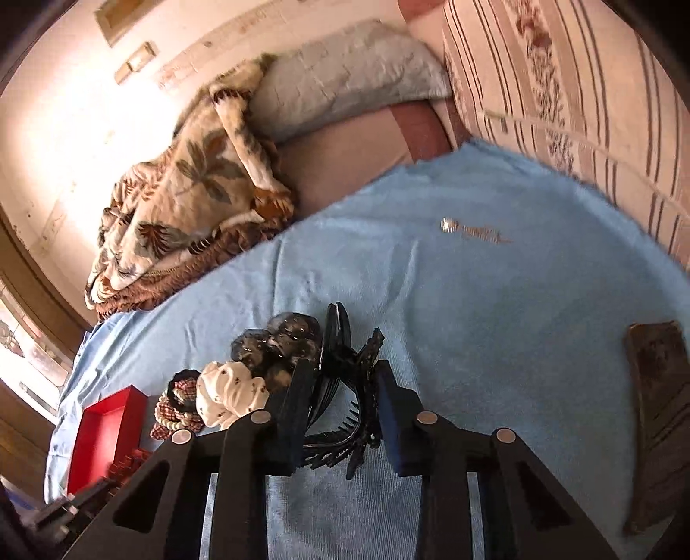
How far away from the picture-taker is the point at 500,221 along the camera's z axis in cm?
26.0

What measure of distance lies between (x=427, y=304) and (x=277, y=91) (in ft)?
1.509

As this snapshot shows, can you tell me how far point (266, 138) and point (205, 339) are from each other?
0.349 m

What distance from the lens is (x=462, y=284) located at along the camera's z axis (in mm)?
229

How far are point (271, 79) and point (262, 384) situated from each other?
564 mm

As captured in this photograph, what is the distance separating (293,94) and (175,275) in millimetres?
450

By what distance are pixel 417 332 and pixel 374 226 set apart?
192mm

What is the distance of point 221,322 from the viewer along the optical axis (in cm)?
35.8

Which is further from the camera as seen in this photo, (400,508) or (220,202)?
(220,202)

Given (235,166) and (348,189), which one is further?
(348,189)

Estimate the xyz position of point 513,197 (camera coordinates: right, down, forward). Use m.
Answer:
(0.230, -0.133, 0.278)

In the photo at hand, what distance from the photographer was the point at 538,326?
0.543 ft

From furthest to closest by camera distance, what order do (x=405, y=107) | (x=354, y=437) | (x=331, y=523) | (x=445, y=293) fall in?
(x=405, y=107), (x=445, y=293), (x=331, y=523), (x=354, y=437)

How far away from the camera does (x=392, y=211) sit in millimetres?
368

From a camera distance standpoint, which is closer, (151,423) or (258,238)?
(151,423)

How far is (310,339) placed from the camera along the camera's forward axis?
220mm

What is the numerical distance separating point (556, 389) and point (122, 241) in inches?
32.16

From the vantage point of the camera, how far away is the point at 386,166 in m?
0.475

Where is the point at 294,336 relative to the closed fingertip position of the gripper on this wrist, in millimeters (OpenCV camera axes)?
(-40, -3, 92)

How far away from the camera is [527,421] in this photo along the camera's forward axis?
126 millimetres

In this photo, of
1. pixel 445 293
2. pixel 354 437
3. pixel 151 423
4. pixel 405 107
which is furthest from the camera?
pixel 405 107

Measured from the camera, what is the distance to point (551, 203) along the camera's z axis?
0.239 metres

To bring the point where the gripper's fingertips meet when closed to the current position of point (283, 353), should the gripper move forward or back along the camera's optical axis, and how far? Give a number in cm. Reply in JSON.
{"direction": "forward", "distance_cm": 8.8}

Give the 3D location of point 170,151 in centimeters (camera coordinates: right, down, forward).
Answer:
(-38.4, -32.9, 43.7)

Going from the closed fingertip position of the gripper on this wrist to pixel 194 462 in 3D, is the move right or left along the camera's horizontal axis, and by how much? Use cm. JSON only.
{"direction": "left", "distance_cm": 4.5}

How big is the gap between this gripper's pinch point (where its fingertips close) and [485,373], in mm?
112

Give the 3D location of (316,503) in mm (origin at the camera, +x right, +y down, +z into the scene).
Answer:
(-17, 149, 147)
